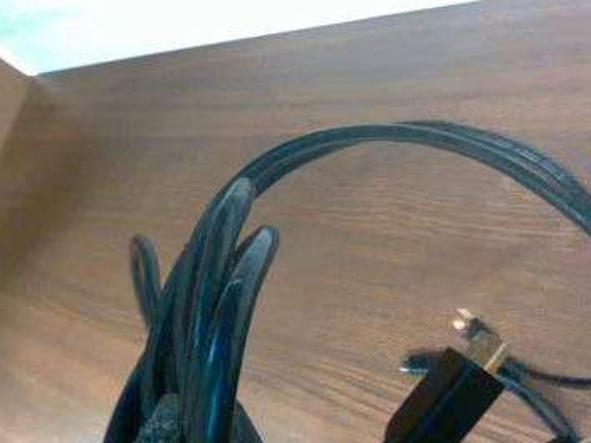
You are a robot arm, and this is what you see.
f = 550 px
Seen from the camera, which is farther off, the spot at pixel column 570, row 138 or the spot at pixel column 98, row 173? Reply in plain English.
Comparing the spot at pixel column 570, row 138 with the spot at pixel column 98, row 173, the object at greater depth is the spot at pixel column 98, row 173.

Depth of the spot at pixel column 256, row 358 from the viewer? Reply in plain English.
From the viewpoint of this photo, the spot at pixel column 256, row 358 is 54.3 centimeters away.

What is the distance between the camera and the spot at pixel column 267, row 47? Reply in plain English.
The picture puts the spot at pixel column 267, row 47 at a depth of 71.1 centimeters.

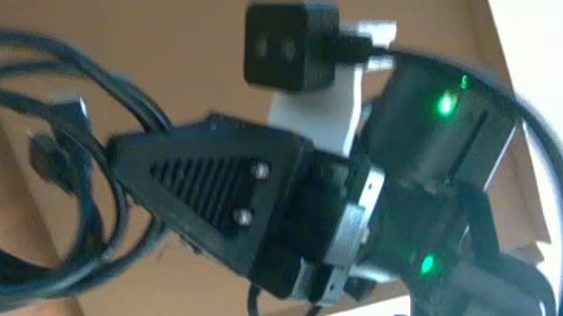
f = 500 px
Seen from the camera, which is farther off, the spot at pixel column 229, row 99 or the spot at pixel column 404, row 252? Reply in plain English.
Comparing the spot at pixel column 229, row 99 with the spot at pixel column 404, row 252, the object at greater depth is the spot at pixel column 229, row 99.

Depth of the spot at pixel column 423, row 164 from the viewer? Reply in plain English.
From the viewpoint of this photo, the spot at pixel column 423, row 164 is 28.6 centimeters away.

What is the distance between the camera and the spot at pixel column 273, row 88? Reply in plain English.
The picture puts the spot at pixel column 273, row 88 at a depth of 25.0 centimeters.

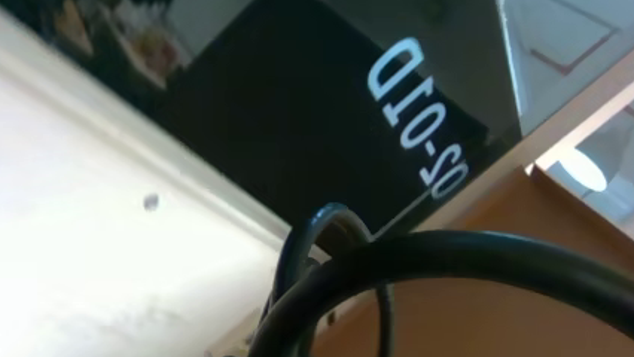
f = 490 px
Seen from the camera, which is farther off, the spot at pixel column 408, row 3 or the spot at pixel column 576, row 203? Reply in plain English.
Comparing the spot at pixel column 408, row 3 with the spot at pixel column 576, row 203, the object at greater depth is the spot at pixel column 576, row 203.

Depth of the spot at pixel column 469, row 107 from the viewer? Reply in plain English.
From the viewpoint of this photo, the spot at pixel column 469, row 107 is 83.6 centimeters away.

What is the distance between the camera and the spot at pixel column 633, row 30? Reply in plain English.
The picture puts the spot at pixel column 633, row 30 at a depth of 94.8 centimeters.

